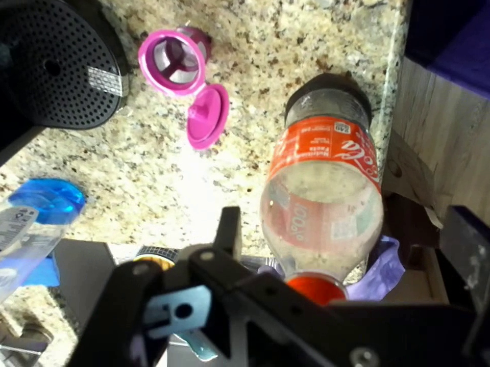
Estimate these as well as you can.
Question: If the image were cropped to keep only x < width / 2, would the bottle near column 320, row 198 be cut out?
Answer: Yes.

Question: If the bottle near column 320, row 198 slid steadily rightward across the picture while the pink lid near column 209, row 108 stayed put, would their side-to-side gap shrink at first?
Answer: No.

